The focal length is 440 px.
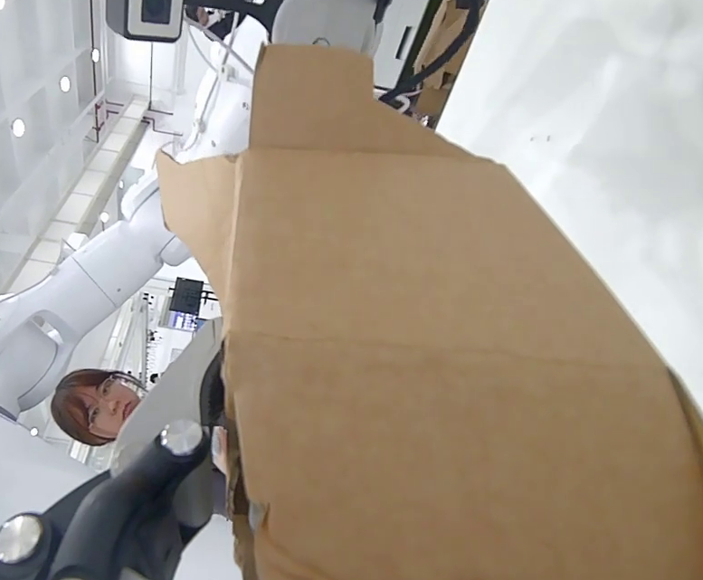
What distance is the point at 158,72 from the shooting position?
599.4 cm

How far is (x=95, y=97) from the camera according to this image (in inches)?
233.62

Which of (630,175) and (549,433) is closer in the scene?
(549,433)

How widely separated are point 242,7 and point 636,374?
0.891 ft

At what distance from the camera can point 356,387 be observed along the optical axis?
0.068m

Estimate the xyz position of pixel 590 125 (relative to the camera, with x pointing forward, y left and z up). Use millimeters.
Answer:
(363, -179, 126)

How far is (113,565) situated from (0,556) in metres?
0.022

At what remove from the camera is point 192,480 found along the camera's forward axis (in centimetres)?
7.4

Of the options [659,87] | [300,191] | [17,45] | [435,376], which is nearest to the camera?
[435,376]

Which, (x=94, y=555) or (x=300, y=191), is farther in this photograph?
(x=300, y=191)

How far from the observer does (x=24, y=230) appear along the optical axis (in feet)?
15.820

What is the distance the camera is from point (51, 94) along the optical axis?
5.073 meters

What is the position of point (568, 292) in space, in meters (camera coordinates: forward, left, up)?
(0.095, -0.043, 0.000)

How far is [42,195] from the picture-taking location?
199.54 inches

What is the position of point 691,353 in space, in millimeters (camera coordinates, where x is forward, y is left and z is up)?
(273, -192, -35)

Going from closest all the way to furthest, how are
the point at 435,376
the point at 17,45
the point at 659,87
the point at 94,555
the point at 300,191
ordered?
1. the point at 94,555
2. the point at 435,376
3. the point at 300,191
4. the point at 659,87
5. the point at 17,45

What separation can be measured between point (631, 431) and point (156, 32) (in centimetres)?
25.2

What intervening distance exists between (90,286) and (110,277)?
0.082 feet

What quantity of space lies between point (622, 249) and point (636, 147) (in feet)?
0.223

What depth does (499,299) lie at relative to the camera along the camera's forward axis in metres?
0.089

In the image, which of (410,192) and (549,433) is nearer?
(549,433)

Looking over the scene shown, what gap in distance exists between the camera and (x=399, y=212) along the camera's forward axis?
0.098m

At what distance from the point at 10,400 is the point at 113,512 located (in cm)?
48.7
